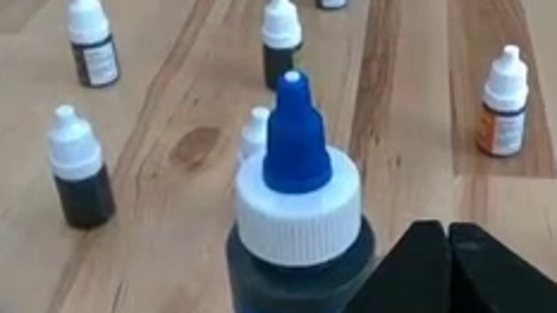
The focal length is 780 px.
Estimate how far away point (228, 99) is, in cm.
36.6
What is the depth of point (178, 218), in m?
0.299
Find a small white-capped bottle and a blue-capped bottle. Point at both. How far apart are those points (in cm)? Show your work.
Small white-capped bottle: pixel (505, 91), depth ≈ 31.6 cm
Blue-capped bottle: pixel (300, 237), depth ≈ 16.5 cm
Offset across the image ≈ 7.7 cm
Depth offset = 31.6 - 16.5 = 15.1 cm
Straight-line distance = √(offset across the image² + depth offset²) = √(7.7² + 15.1²) = 16.9 cm
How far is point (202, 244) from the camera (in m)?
0.288
